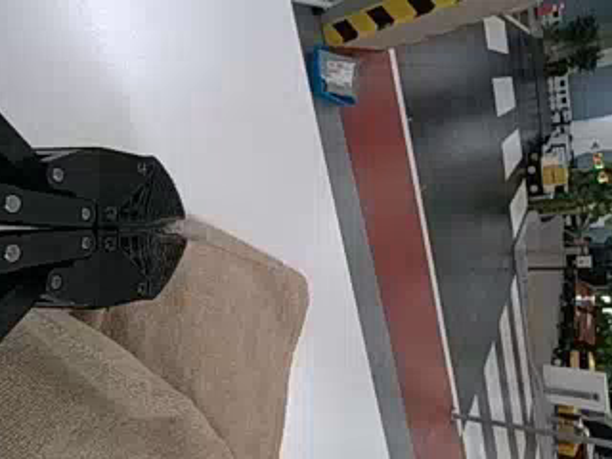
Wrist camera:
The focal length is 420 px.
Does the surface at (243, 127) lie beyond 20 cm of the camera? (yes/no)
Yes
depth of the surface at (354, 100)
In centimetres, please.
202.3 cm from the camera.
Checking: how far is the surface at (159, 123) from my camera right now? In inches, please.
12.9 in from the camera.
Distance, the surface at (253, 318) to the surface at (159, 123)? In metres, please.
About 0.181 m apart.
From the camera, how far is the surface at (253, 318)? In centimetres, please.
About 37.0 cm.
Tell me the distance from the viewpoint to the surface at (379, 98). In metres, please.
Somewhere near 2.586 m.
